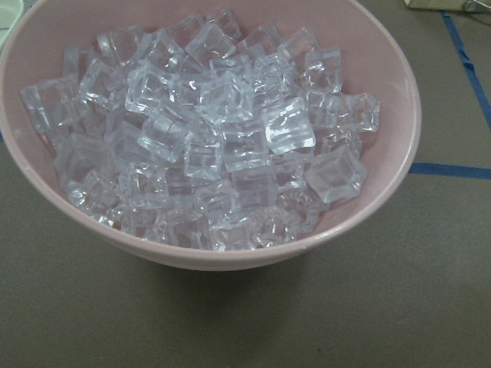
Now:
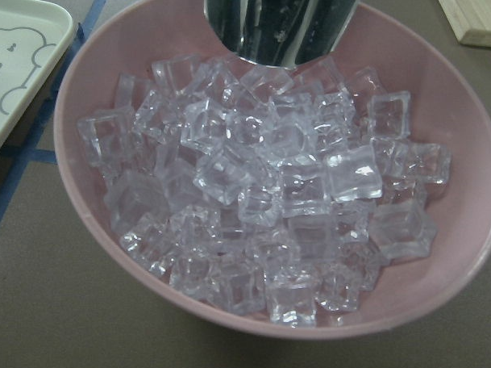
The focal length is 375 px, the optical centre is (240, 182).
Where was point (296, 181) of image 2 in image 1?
[237, 137]
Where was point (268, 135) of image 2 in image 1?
[208, 95]
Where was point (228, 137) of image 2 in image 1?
[172, 100]
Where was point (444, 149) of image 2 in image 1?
[372, 99]
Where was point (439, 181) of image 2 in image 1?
[369, 129]
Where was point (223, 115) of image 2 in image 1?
[164, 80]
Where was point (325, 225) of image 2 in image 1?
[265, 176]
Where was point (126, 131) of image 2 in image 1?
[71, 98]
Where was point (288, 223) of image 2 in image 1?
[231, 177]
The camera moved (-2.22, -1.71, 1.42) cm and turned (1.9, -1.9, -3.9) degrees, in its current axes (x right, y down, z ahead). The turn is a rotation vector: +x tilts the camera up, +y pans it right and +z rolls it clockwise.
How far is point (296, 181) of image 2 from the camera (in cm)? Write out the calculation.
In image 1: (237, 137)
Lens distortion: small
With the camera's turn undone = (237, 137) rotated by (-1.9, 1.9, 3.9) degrees = (252, 150)
Parallax in x = 252 − 296 = -44 px
Pixels from centre = 252 − 240 = 12 px
Depth = (focal length × move right − pixels from centre × move ahead) ÷ parallax = (375 × (-2.22) − 12 × 1.42) ÷ (-44) = (-832.5 − 17.04) ÷ (-44) = -849.54 ÷ (-44) = 19.3 cm
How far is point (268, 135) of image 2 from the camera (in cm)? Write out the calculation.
In image 1: (208, 95)
Lens distortion: small
With the camera's turn undone = (208, 95) rotated by (-1.9, 1.9, 3.9) degrees = (226, 107)
Parallax in x = 226 − 268 = -42 px
Pixels from centre = 226 − 240 = -14 px
Depth = (focal length × move right − pixels from centre × move ahead) ÷ parallax = (375 × (-2.22) − (-14) × 1.42) ÷ (-42) = (-832.5 − (-19.88)) ÷ (-42) = -812.62 ÷ (-42) = 19.3 cm
